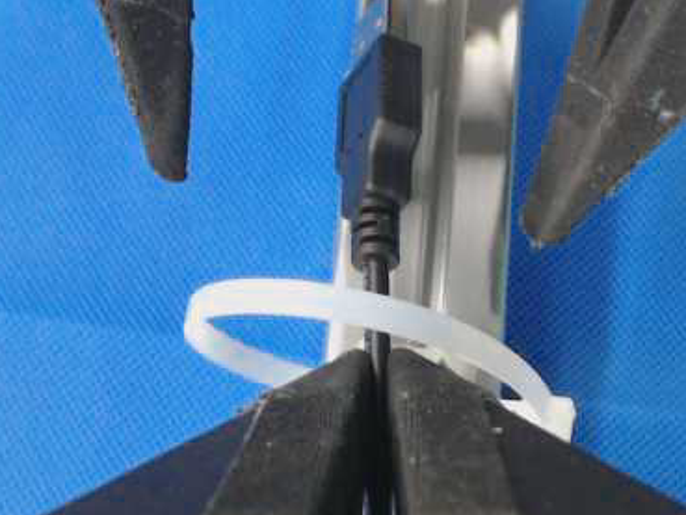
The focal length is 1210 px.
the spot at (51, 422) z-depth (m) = 0.22
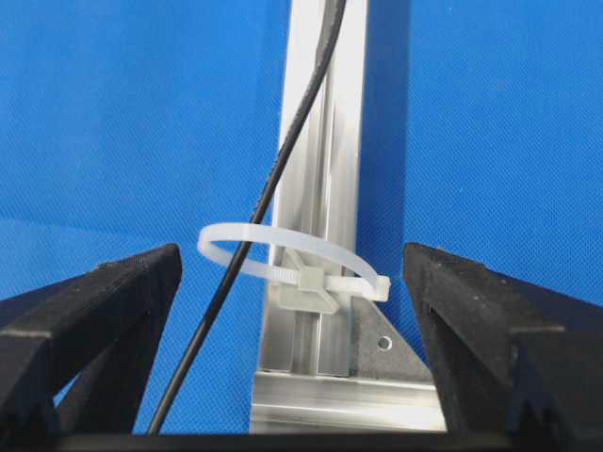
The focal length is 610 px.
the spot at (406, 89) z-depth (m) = 0.26
